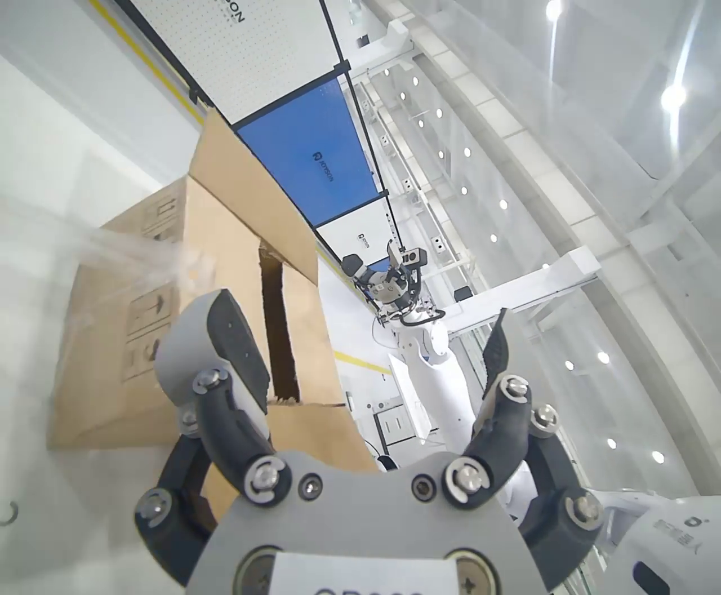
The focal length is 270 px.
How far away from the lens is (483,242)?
8.11 m

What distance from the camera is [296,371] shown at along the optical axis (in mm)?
357

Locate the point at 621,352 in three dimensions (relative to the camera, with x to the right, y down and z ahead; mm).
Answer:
(5403, 1164, 5441)

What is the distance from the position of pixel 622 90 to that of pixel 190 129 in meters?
6.60

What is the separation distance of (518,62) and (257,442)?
27.331 ft

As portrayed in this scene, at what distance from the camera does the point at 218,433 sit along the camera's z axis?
0.215 ft

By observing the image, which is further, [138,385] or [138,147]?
[138,147]

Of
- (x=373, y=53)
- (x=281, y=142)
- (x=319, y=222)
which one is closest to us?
(x=281, y=142)

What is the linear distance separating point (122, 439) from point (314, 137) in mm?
2769

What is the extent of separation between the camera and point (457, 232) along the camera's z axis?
27.120ft

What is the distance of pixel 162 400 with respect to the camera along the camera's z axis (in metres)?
0.18

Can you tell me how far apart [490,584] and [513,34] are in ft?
27.74

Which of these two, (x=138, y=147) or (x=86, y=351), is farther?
(x=138, y=147)

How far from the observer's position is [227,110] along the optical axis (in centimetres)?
204.7

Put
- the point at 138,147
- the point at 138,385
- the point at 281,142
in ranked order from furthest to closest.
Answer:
the point at 281,142, the point at 138,147, the point at 138,385

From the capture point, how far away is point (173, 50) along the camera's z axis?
63.71 inches

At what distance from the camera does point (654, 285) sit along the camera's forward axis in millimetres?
5083

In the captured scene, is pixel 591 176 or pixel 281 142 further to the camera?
pixel 591 176

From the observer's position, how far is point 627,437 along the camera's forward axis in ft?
18.30

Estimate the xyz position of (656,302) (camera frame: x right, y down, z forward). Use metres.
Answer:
(5.788, 0.098, 4.991)

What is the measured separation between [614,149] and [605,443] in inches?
255.69

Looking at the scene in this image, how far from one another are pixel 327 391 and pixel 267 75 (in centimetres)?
244.3

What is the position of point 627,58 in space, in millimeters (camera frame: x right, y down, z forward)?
(4209, -3895, 3721)
